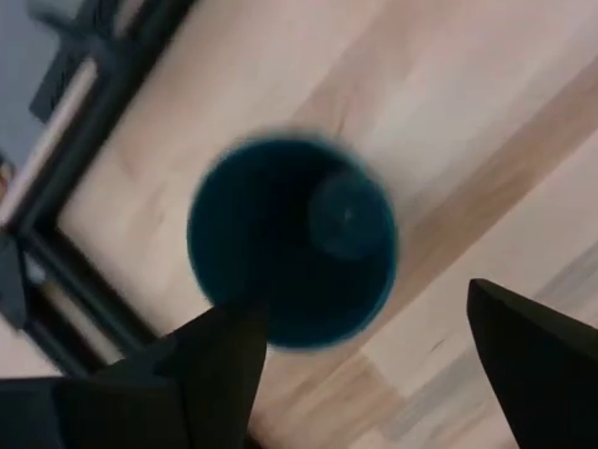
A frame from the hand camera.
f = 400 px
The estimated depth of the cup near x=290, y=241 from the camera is 23.5 cm.
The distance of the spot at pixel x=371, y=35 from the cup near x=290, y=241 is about 12.5 cm.
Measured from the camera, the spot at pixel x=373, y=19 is 22.3 cm away.
